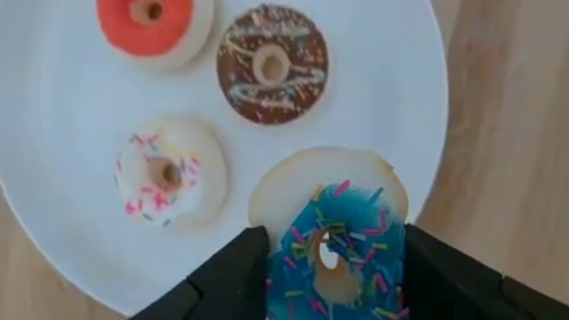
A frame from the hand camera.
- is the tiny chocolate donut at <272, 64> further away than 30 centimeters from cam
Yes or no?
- no
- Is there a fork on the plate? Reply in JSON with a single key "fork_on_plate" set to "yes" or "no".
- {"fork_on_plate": "no"}
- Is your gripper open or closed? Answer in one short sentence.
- It is closed around an object.
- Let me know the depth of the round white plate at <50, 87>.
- 20.1 centimeters
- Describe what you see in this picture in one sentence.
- A black gripper holds a blue donut with colorful sprinkles over a white plate with red, brown and white donuts, on a wooden surface.
